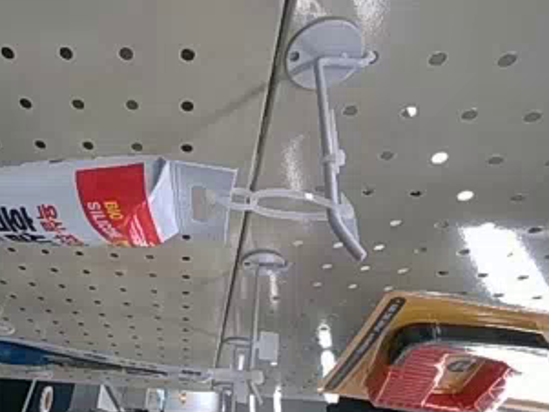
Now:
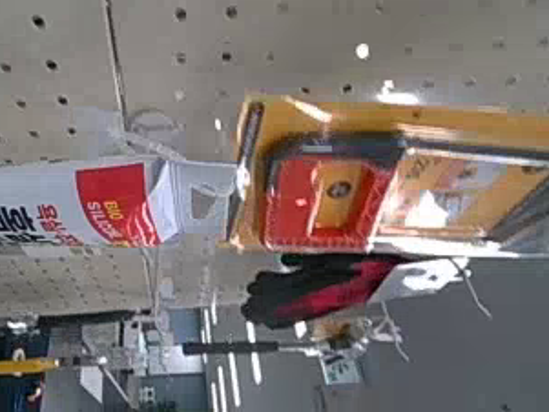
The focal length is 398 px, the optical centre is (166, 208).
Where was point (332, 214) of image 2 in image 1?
[449, 383]
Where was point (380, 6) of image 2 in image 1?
[514, 198]
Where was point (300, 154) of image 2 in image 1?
[434, 344]
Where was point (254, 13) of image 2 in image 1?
[388, 194]
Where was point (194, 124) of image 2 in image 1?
[303, 265]
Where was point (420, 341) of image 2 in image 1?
out of view
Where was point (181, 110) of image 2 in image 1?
[294, 254]
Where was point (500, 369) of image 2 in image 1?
out of view
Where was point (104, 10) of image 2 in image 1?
[250, 182]
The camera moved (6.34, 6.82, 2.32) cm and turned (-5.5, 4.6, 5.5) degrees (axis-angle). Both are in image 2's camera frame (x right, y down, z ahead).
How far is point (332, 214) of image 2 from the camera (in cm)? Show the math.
Match in image 1: (449, 383)
Lens distortion: small
With the camera's turn undone = (449, 383) rotated by (5.5, -4.6, -5.5) degrees = (408, 308)
Disparity in y = 308 - 214 = 94 px
Pixels from centre = 308 - 208 = 100 px
Depth = (focal length · move down - pixels from centre · move ahead) / disparity = (398 · 6.82 - 100 · 2.32) / 94 = (2714.36 - 232) / 94 = 2482.36 / 94 = 26.4 cm
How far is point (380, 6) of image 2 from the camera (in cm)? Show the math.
Match in image 1: (514, 198)
Lens distortion: small
With the camera's turn undone = (514, 198) rotated by (5.5, -4.6, -5.5) degrees = (460, 131)
Disparity in y = 131 - 6 = 125 px
Pixels from centre = 131 - 208 = -77 px
Depth = (focal length · move down - pixels from centre · move ahead) / disparity = (398 · 6.82 - (-77) · 2.32) / 125 = (2714.36 - (-178.64)) / 125 = 2893 / 125 = 23.1 cm
